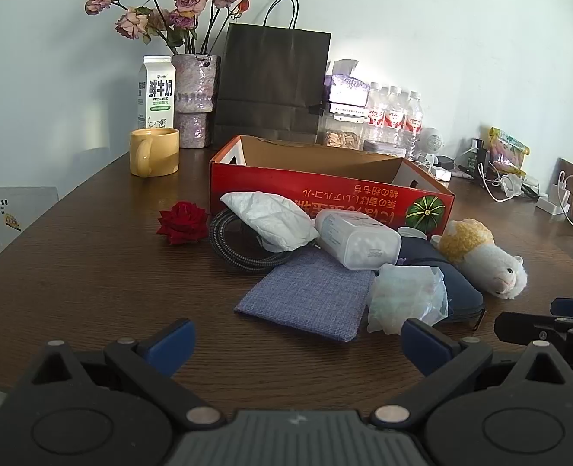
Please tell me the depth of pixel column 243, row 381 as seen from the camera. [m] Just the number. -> 0.194
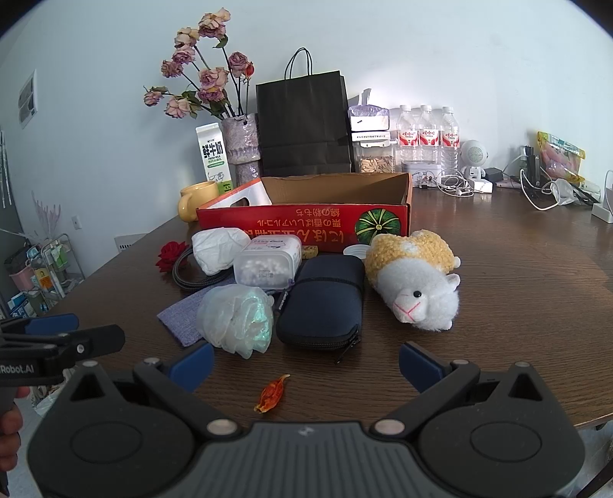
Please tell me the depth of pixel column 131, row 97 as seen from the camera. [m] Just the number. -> 0.857
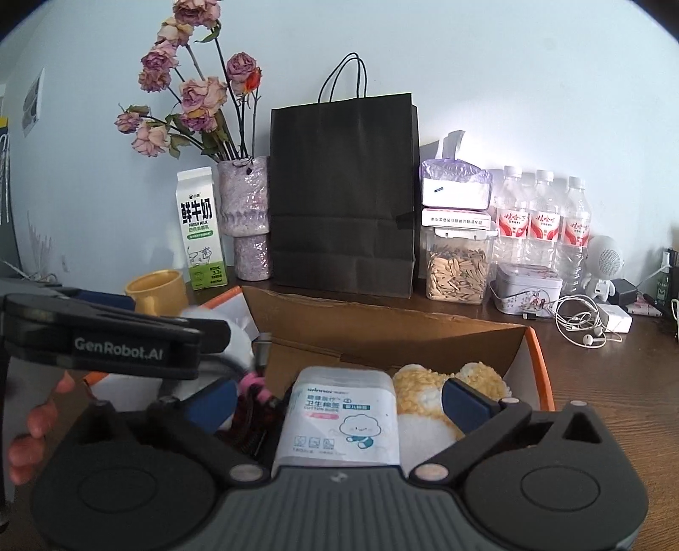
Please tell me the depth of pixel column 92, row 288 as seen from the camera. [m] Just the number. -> 1.084
